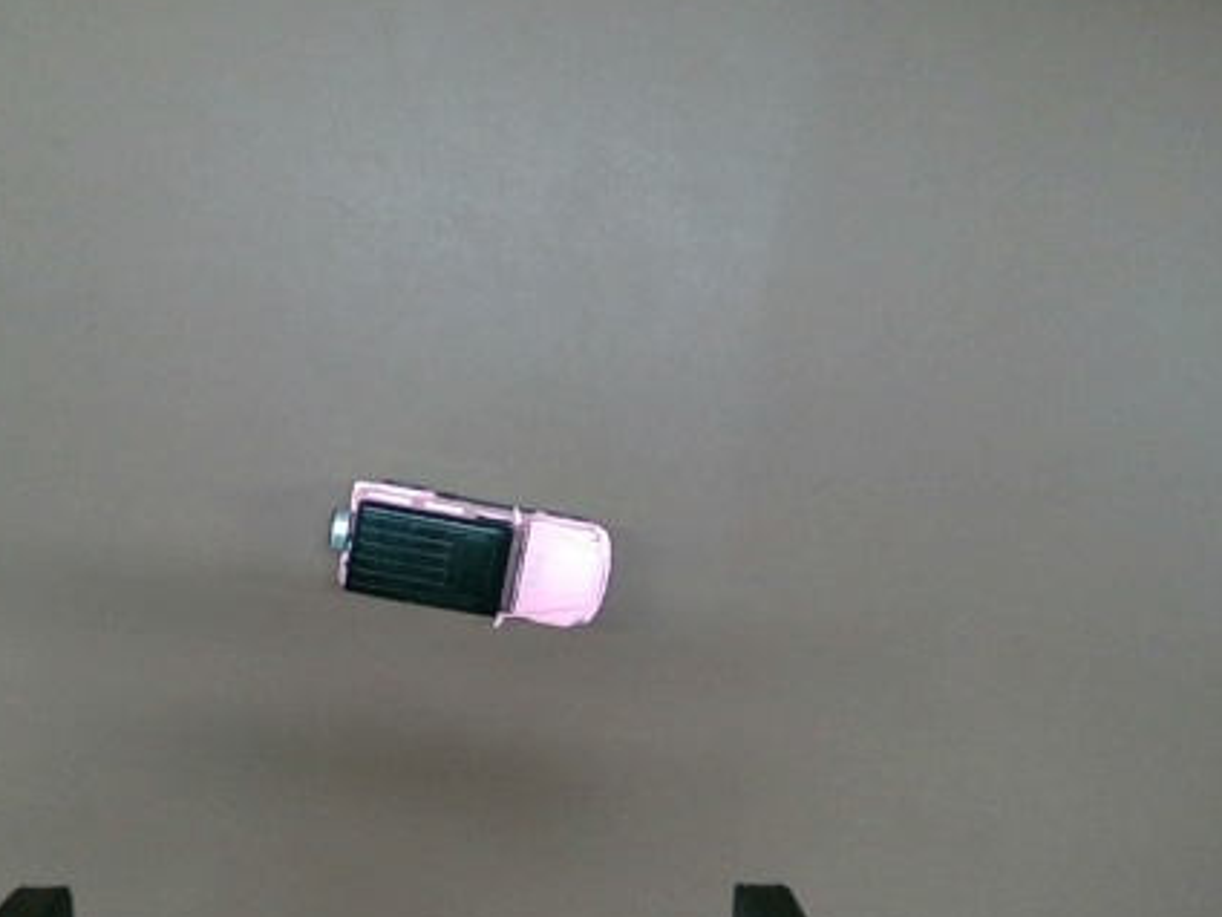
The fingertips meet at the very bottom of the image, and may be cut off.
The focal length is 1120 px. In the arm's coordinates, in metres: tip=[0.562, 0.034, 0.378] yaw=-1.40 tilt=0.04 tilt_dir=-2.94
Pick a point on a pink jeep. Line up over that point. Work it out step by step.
Pink jeep: at (425, 546)
Going straight down, the gripper lands at: (452, 529)
Offset right in the image ≈ -0.013 m
Offset up in the image ≈ -0.008 m
Image right, in the arm's axes = (cos(yaw), sin(yaw)) = (cos(-1.40), sin(-1.40)) = (0.170, -0.985)
Image up, in the arm's axes = (-sin(yaw), cos(yaw)) = (0.985, 0.170)
Move = offset right × image right + offset up × image up = -0.013 × (0.170, -0.985) + (-0.008) × (0.985, 0.170) = (-0.010, 0.011) m
Target = tip + move = (0.562, 0.034) + (-0.010, 0.011) = (0.552, 0.045) m
Length of the move = √((-0.010)² + 0.011²) = 0.015 m
Already lined up (within 0.02 m)? 0.015 < 0.02, so yes
